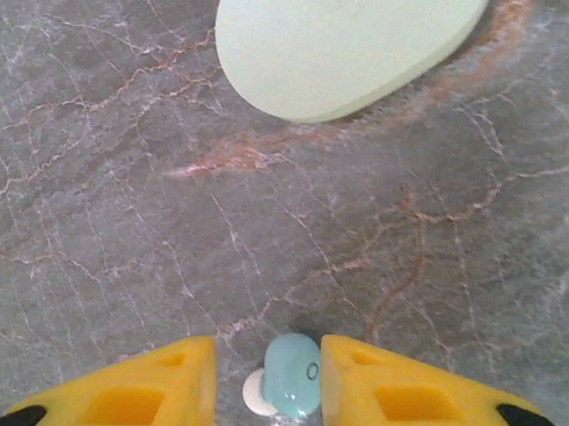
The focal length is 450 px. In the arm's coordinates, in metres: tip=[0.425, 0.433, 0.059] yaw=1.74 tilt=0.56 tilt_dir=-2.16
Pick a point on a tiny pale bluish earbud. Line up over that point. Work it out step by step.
Tiny pale bluish earbud: pixel (286, 387)
Going straight down, the gripper lands at: (318, 305)
Gap right in the image ≈ -0.004 m
Gap up in the image ≈ -0.018 m
Image right, in the arm's axes = (cos(yaw), sin(yaw)) = (cos(1.74), sin(1.74)) = (-0.168, 0.986)
Image up, in the arm's axes = (-sin(yaw), cos(yaw)) = (-0.986, -0.168)
Move = gap right × image right + gap up × image up = -0.004 × (-0.168, 0.986) + (-0.018) × (-0.986, -0.168) = (0.018, -0.001) m
Target = tip + move = (0.425, 0.433) + (0.018, -0.001) = (0.443, 0.432) m
Distance to move = √(0.018² + (-0.001)²) = 0.018 m
Lined up to begin with (within 0.02 m)? 0.018 < 0.02, so yes
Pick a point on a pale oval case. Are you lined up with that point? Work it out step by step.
Pale oval case: pixel (348, 4)
Going straight down, the gripper lands at: (318, 305)
Gap right in the image ≈ 0.014 m
Gap up in the image ≈ 0.072 m
Image right, in the arm's axes = (cos(yaw), sin(yaw)) = (cos(1.74), sin(1.74)) = (-0.168, 0.986)
Image up, in the arm's axes = (-sin(yaw), cos(yaw)) = (-0.986, -0.168)
Move = gap right × image right + gap up × image up = 0.014 × (-0.168, 0.986) + 0.072 × (-0.986, -0.168) = (-0.073, 0.002) m
Target = tip + move = (0.425, 0.433) + (-0.073, 0.002) = (0.352, 0.435) m
Distance to move = √((-0.073)² + 0.002²) = 0.073 m
Lined up (within 0.02 m)? 0.073 ≥ 0.02, so no
